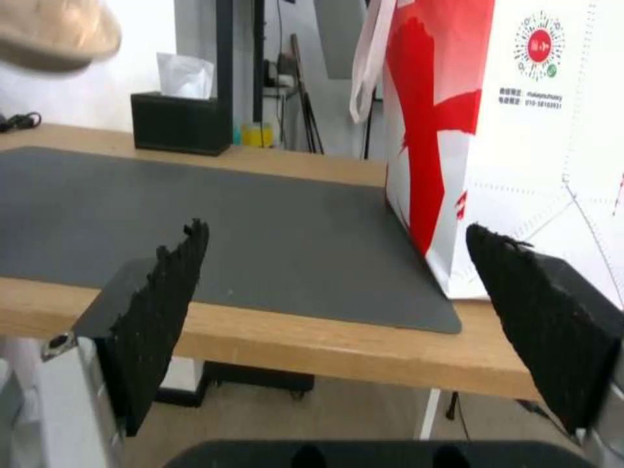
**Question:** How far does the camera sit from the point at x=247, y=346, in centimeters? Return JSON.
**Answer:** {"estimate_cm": 27.7}

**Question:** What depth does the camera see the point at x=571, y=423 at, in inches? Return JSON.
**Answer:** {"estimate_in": 3.2}

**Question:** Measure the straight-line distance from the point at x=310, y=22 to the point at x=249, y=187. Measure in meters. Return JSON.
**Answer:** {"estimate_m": 2.669}

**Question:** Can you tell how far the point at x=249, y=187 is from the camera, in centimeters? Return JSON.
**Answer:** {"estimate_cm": 58.2}

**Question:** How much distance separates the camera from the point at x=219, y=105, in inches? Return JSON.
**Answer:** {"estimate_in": 29.1}

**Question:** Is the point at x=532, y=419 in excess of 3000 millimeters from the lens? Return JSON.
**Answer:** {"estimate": false}

